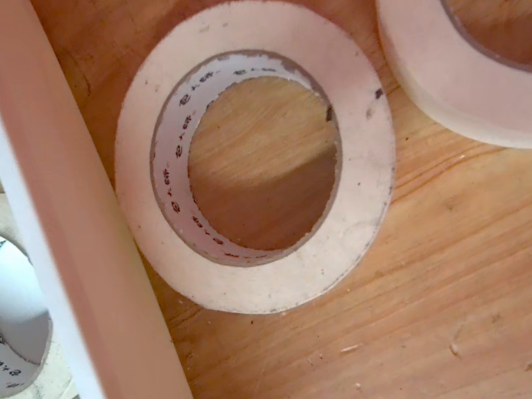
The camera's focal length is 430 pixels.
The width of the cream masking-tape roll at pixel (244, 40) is 115mm.
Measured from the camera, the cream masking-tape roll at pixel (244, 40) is 171mm away.
